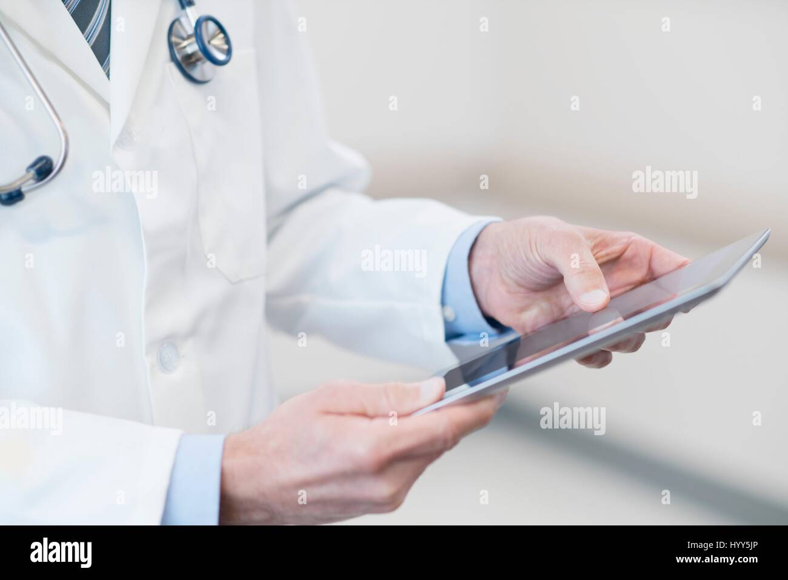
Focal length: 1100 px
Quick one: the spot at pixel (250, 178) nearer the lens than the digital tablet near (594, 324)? no
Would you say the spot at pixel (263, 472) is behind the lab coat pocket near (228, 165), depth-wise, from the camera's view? no
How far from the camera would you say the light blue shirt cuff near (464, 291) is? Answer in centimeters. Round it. 75cm
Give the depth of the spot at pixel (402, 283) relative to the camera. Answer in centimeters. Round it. 78cm
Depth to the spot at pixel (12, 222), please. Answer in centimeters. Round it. 65cm
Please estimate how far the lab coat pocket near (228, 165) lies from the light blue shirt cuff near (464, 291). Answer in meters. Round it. 0.18m
